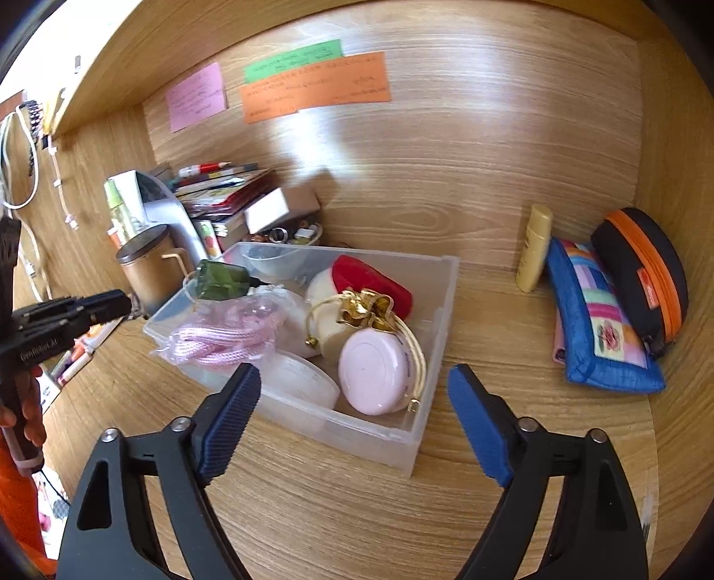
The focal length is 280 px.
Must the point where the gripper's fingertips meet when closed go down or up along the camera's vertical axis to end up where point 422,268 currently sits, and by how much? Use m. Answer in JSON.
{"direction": "up", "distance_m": 0.061}

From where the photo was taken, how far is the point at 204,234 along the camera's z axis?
0.323 m

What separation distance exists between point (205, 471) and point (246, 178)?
0.339 metres

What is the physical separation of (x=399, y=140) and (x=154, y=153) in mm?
483

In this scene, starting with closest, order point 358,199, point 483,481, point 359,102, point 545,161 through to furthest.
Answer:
point 483,481, point 545,161, point 359,102, point 358,199

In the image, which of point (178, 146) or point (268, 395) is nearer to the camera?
point (268, 395)

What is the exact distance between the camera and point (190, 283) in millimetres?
256

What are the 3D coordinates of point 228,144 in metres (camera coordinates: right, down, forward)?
(-0.194, -0.237, 0.351)

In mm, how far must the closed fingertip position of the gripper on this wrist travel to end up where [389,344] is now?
50

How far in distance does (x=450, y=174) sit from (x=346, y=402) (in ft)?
0.880

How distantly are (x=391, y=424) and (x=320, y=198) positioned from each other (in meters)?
0.298

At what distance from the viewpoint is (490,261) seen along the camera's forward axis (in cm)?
33.1

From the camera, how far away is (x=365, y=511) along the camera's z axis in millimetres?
144

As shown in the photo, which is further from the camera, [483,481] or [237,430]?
[483,481]

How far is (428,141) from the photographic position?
0.270 m

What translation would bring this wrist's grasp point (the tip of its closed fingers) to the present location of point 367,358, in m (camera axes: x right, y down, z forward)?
(0.009, 0.005, 0.051)

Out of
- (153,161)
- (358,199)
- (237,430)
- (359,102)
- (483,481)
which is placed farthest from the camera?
(153,161)

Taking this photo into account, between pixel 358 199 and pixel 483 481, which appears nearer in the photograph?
pixel 483 481

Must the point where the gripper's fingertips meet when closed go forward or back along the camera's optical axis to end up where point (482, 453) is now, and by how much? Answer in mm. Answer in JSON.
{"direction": "back", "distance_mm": 58}

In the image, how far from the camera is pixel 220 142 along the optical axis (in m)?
0.350

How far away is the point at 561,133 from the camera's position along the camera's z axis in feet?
0.643

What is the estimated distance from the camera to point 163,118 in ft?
1.111

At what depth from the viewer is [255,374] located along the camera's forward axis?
104mm

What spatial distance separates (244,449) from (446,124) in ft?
1.229

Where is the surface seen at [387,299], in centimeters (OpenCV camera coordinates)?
(2.3, 0.2, 18.2)

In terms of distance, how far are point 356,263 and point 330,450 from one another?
15.1cm

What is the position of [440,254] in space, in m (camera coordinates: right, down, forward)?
(0.117, -0.057, 0.351)
